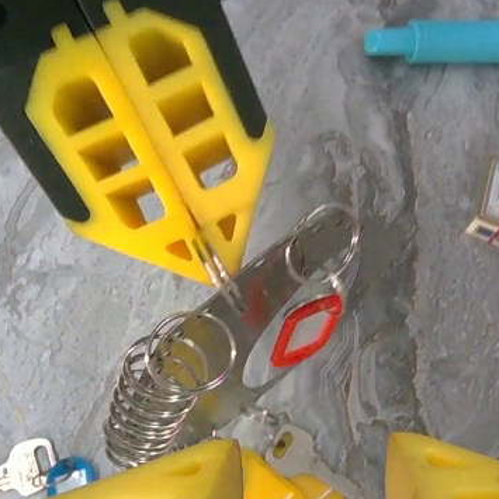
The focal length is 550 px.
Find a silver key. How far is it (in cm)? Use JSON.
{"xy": [294, 457], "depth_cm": 28.6}
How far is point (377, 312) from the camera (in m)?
0.335
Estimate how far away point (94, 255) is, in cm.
32.1
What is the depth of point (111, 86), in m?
0.113
